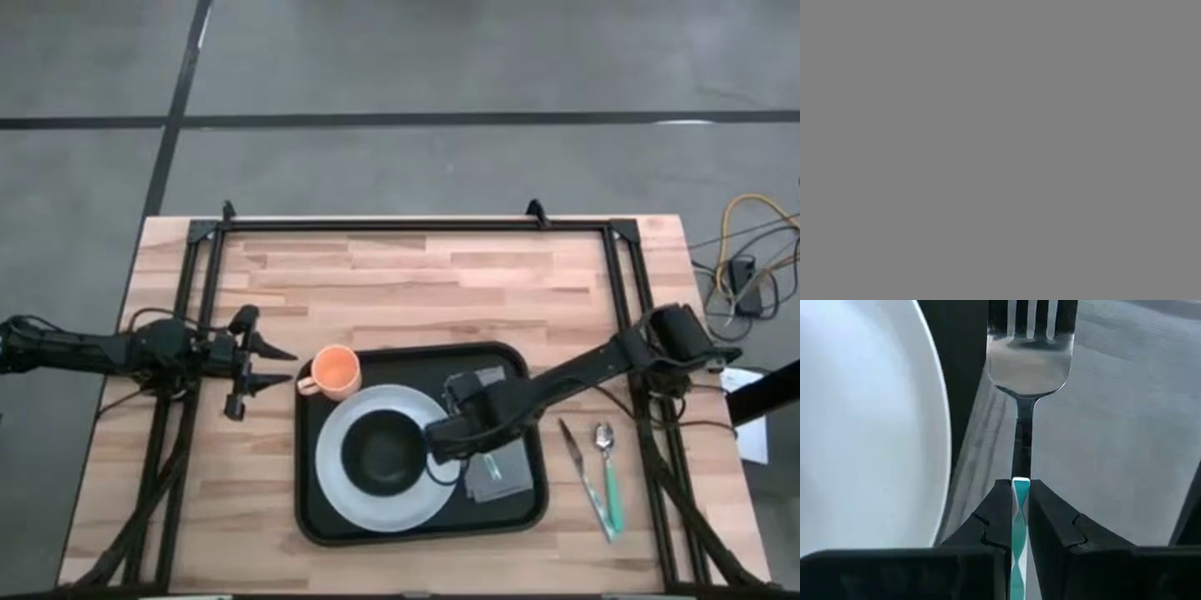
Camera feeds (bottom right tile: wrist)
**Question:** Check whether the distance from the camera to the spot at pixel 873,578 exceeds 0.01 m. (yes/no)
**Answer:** Yes

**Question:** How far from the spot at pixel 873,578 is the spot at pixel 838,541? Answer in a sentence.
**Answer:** My estimate is 0.139 m.

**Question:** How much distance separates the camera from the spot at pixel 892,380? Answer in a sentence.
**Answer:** The camera is 0.135 m from the spot at pixel 892,380.

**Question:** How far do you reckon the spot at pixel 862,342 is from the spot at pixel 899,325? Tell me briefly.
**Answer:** roughly 0.024 m

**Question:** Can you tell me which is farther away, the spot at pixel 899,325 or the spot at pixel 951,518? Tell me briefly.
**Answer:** the spot at pixel 951,518

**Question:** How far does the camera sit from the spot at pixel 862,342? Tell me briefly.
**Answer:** 0.133 m or so.

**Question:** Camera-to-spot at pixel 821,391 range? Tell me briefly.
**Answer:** Depth: 0.137 m.

